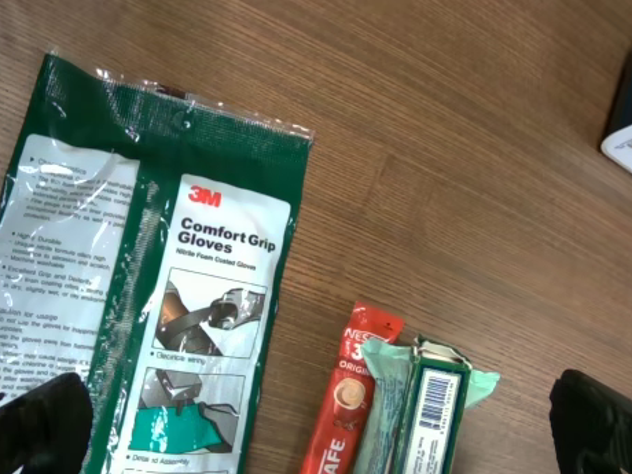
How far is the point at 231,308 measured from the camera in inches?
8.84

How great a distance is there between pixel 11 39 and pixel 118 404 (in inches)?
7.06

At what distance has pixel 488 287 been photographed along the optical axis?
11.54 inches

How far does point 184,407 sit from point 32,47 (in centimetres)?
18.8

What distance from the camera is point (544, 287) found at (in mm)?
308

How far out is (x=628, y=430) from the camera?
0.228 feet

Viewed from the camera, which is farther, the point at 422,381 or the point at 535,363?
the point at 535,363

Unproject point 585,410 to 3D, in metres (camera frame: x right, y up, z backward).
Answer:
(0.049, -0.032, -0.080)

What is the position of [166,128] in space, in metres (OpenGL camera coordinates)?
(-0.076, 0.055, -0.229)

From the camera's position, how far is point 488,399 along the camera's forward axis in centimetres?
28.9

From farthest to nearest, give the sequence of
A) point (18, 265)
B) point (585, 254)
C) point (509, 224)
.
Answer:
point (585, 254), point (509, 224), point (18, 265)

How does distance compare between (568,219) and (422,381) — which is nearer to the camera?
(422,381)

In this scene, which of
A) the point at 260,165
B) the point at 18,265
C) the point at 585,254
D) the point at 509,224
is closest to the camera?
the point at 18,265

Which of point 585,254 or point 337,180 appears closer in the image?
point 337,180

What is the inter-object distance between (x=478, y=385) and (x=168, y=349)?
165 millimetres

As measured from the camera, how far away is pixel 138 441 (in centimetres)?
20.6

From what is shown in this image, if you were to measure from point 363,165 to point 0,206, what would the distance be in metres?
0.185

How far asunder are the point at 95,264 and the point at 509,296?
251mm

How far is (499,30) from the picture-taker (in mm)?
307

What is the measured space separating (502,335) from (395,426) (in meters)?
0.125

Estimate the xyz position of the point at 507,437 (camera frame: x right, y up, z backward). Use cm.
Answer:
(12.8, -13.4, -29.1)

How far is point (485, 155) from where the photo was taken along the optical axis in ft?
0.977

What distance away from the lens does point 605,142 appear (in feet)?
1.066
